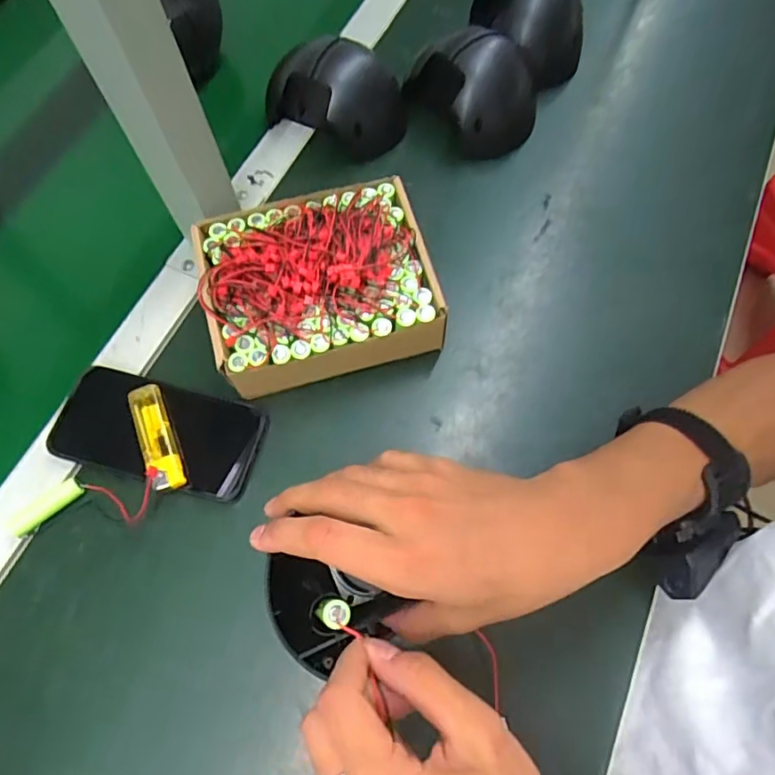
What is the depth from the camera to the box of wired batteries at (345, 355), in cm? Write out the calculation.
Edges: (205, 317), (431, 259)
True size parallel to the image plane ~ 17.5 cm
Size in pixels = sqrt((431 - 205)**2 + (317 - 259)**2) = 233 px
Focal length ~ 560 px
Depth = focal length * true size / size in pixels = 560 * 17.5 / 233 = 42.1 cm
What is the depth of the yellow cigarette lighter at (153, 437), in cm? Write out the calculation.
Edges: (144, 385), (171, 490)
True size parallel to the image plane ~ 7.7 cm
Size in pixels = sqrt((171 - 144)**2 + (490 - 385)**2) = 108 px
Depth = focal length * true size / size in pixels = 560 * 7.7 / 108 = 39.9 cm
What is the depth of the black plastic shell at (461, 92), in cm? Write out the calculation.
Edges: (428, 46), (521, 145)
True size parallel to the image plane ~ 12.4 cm
Size in pixels = sqrt((521 - 428)**2 + (145 - 46)**2) = 136 px
Depth = focal length * true size / size in pixels = 560 * 12.4 / 136 = 51.1 cm
